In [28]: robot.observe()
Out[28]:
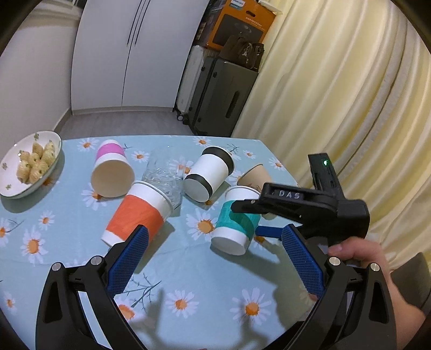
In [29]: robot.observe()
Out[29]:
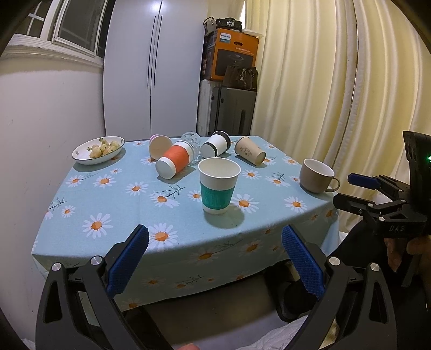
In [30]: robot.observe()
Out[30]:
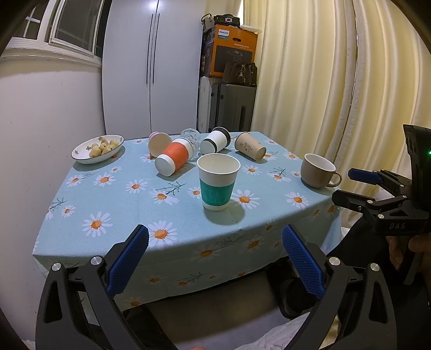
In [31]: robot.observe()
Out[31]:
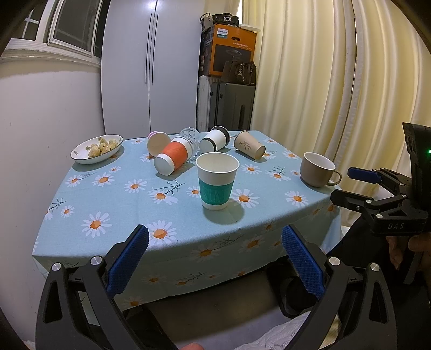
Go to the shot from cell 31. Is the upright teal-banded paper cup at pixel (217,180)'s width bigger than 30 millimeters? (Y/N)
Y

